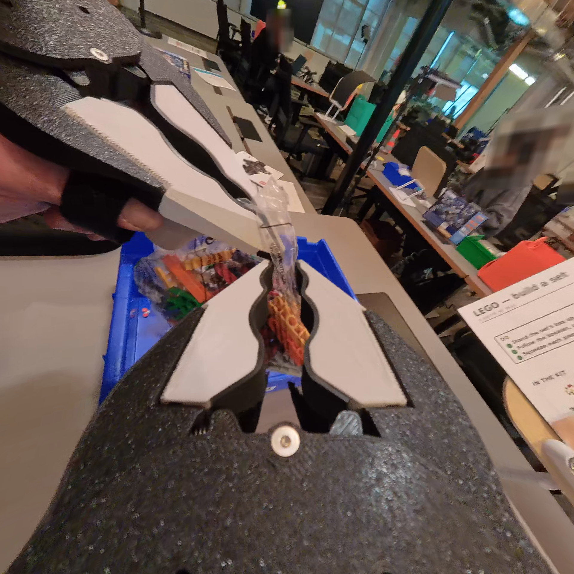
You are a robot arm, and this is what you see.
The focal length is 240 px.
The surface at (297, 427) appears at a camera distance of 56 millimeters.
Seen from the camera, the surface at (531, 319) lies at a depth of 250 millimeters.
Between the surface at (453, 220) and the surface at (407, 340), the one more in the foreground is the surface at (407, 340).
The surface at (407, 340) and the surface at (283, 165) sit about 897 millimeters from each other.
